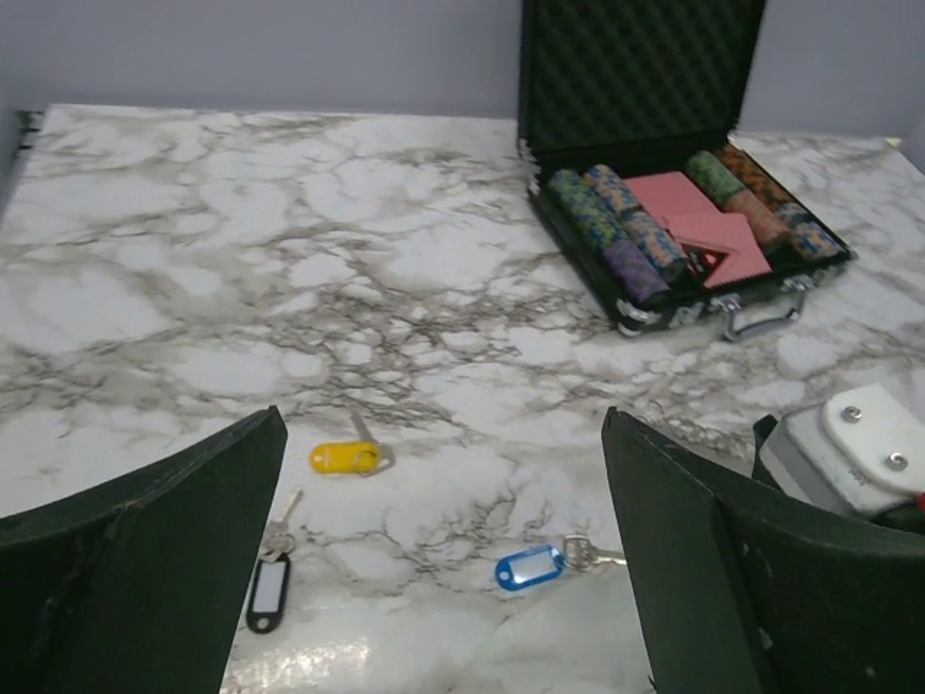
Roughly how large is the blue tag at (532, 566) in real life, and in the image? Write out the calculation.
Real span ~ 4.8 cm
Opposite edges: (496, 578), (562, 557)
Apparent span = sqrt((562 - 496)**2 + (578 - 557)**2) = 69 px
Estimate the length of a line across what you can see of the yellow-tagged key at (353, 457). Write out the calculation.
Real span ~ 4.9 cm
Opposite edges: (310, 457), (379, 457)
Apparent span = 379 - 310 = 69 px
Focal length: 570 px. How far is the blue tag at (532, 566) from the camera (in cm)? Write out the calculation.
Distance = focal length * real span / apparent span = 570 * 4.8 / 69 = 39.7 cm
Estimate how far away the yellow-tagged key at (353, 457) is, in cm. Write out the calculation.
Distance = focal length * real span / apparent span = 570 * 4.9 / 69 = 40.5 cm
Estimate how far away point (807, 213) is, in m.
0.61
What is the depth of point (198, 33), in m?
0.57
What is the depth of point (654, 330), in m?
0.52
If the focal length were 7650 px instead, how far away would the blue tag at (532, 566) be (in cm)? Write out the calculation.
Distance = focal length * real span / apparent span = 7650 * 4.8 / 69 = 532.2 cm
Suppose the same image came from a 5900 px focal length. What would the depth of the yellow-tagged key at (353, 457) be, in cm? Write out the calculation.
Distance = focal length * real span / apparent span = 5900 * 4.9 / 69 = 419.0 cm
